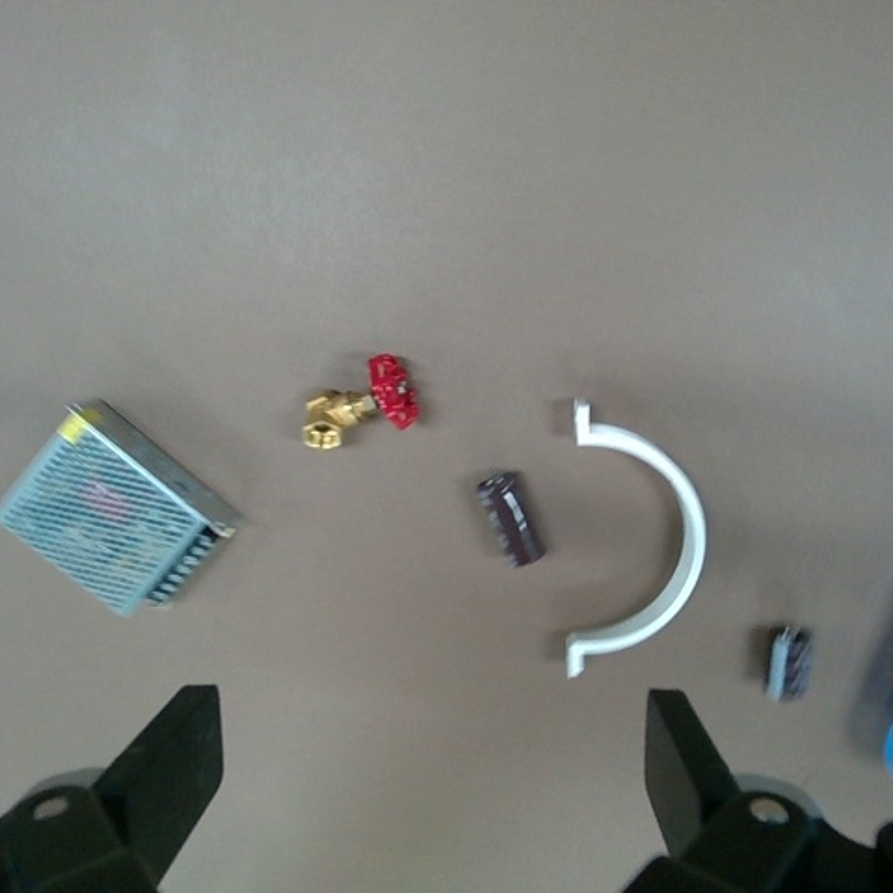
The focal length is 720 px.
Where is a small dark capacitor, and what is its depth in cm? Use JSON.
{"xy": [786, 663], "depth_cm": 51.6}
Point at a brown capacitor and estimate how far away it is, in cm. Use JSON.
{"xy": [512, 519], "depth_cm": 49.7}
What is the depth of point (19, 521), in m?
0.493
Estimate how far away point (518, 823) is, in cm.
58.2
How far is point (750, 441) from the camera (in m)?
0.505
